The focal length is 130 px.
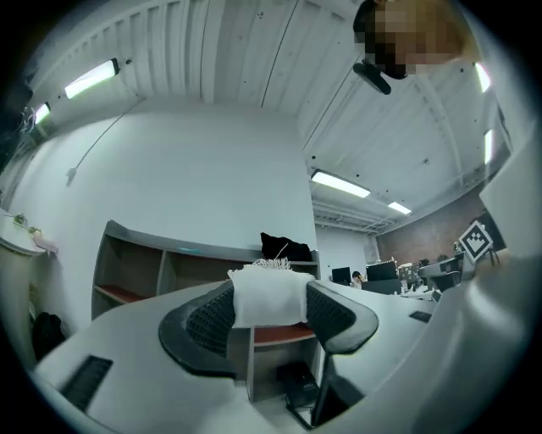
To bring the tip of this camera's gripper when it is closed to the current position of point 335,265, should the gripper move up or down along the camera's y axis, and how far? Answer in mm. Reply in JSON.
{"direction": "down", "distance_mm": 1452}

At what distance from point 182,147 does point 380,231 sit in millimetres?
5984

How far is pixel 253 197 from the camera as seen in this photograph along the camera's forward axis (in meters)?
0.670

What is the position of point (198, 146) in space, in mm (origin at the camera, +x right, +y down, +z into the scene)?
(-463, -463, 712)

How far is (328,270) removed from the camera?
11.098 ft

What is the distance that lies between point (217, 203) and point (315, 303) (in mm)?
612

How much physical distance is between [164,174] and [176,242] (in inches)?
15.93

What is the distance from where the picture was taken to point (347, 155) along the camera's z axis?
169.3cm

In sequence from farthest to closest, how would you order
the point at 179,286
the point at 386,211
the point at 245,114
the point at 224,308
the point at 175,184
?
1. the point at 386,211
2. the point at 245,114
3. the point at 175,184
4. the point at 179,286
5. the point at 224,308

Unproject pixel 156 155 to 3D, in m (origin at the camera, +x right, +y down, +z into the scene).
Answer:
(-0.709, -0.385, 0.598)

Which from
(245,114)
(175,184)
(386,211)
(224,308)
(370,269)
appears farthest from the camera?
(386,211)

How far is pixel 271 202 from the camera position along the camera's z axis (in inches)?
27.24

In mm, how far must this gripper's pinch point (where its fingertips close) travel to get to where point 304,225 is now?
609

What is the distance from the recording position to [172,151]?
0.643m

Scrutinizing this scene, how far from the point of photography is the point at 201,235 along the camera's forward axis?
52.0cm

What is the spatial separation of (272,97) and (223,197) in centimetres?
132.2

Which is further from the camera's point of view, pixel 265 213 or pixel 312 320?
pixel 265 213

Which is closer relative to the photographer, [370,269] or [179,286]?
[179,286]

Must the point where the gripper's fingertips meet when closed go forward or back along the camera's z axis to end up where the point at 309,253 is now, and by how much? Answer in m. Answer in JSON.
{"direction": "forward", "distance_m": 0.414}

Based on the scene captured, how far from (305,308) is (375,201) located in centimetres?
337.0

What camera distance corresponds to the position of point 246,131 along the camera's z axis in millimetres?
899

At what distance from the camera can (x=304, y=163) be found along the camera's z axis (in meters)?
0.929

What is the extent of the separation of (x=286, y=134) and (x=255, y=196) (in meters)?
0.778

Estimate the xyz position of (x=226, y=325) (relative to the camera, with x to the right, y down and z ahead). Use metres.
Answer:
(-0.030, 0.076, 0.071)

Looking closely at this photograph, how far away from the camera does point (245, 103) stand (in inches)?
44.81

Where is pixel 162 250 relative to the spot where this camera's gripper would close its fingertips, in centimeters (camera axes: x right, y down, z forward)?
(-37.0, 6.1, 24.0)

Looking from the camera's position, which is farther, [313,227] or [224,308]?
[313,227]
